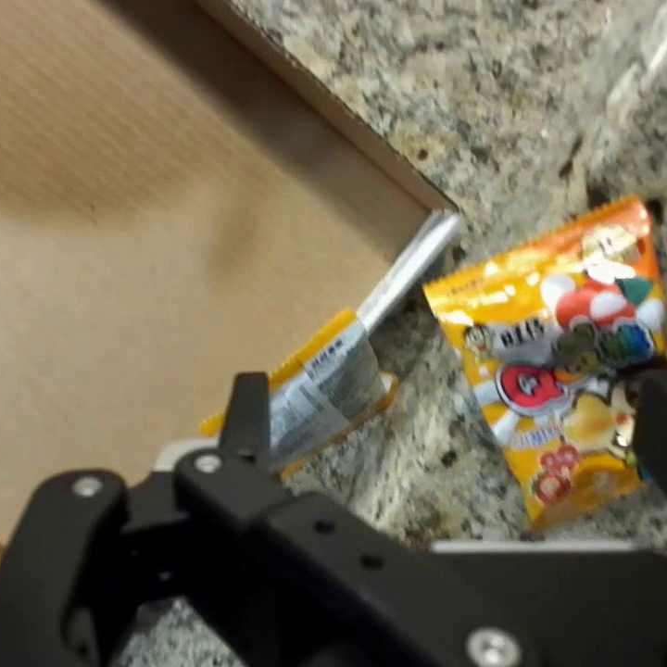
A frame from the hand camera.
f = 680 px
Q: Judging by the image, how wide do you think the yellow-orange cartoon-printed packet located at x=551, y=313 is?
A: 74 millimeters.
